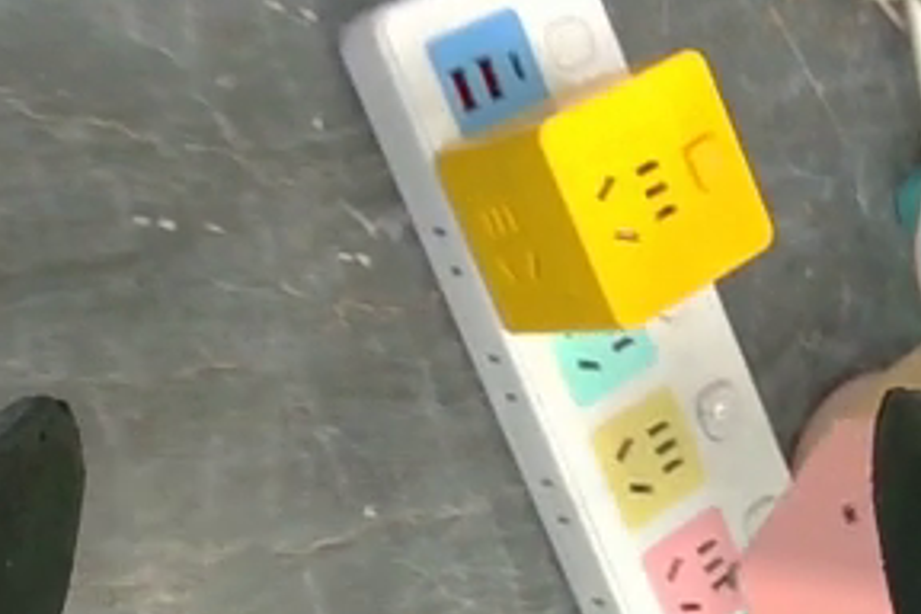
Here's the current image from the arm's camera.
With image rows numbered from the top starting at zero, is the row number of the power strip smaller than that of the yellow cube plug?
yes
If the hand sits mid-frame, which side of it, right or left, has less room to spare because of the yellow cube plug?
right
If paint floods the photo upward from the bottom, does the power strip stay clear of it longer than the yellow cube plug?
yes
